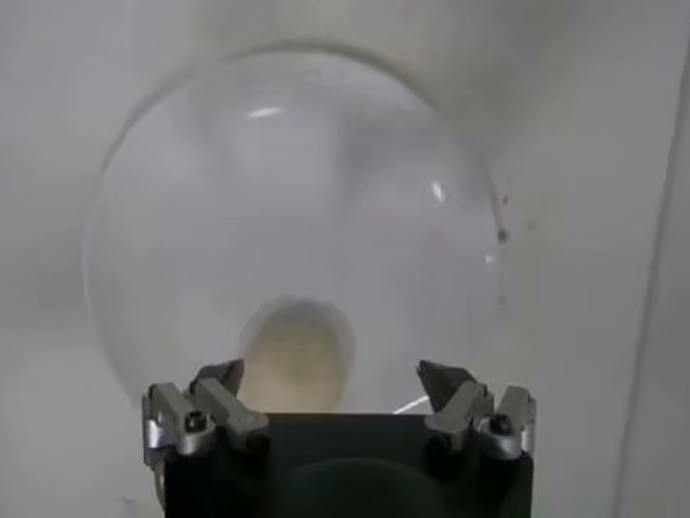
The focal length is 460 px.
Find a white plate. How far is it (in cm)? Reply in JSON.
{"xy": [295, 183], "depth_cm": 35.8}
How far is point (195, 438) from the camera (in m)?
0.140
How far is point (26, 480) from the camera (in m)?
0.342
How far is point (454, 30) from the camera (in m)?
0.372
